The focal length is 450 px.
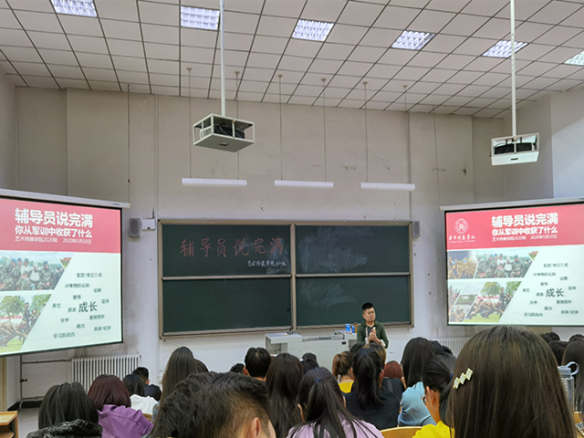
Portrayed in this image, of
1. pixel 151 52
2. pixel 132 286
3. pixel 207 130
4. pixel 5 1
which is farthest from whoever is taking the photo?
pixel 132 286

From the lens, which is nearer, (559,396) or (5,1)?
(559,396)

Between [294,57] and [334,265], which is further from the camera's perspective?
[334,265]

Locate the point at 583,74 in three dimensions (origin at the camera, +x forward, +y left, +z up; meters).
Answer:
(5.62, -3.65, 1.81)

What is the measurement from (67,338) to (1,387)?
0.84 m

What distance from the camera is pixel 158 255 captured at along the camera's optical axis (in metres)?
5.82

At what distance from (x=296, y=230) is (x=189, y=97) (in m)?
2.35

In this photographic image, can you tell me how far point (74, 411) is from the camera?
1938 millimetres

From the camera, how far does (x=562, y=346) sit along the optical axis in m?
3.33

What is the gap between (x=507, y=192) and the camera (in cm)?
723

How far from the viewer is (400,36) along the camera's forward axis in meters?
4.66

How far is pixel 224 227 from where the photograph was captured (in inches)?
239

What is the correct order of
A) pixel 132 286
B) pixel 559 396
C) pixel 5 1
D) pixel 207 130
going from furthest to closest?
pixel 132 286, pixel 5 1, pixel 207 130, pixel 559 396

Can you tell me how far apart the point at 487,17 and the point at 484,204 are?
2.70 meters

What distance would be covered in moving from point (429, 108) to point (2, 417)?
628 cm

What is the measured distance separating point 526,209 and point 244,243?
3.85m

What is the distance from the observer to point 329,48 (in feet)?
16.0

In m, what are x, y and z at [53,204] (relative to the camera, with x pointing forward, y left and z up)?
(4.97, 2.64, 0.16)

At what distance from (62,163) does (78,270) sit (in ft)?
5.05

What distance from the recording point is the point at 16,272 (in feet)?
15.2

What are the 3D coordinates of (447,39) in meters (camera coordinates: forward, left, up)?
(4.71, -1.63, 1.88)

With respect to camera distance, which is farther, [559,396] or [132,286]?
[132,286]

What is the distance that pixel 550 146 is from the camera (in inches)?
246
